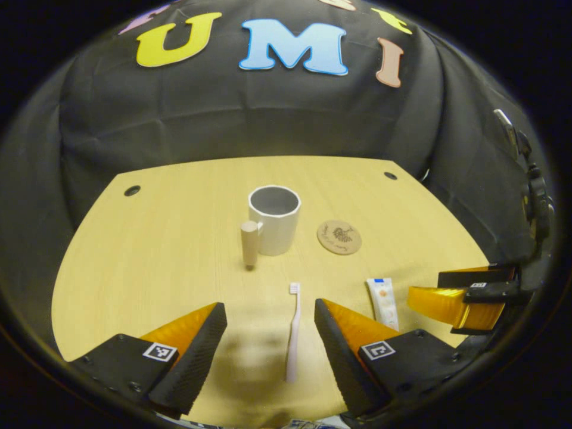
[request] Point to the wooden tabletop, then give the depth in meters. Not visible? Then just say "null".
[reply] (170, 250), 0.315 metres
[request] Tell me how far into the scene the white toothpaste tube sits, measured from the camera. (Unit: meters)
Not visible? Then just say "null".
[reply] About 0.263 metres.
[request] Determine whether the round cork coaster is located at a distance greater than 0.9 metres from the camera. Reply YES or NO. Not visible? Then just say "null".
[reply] NO
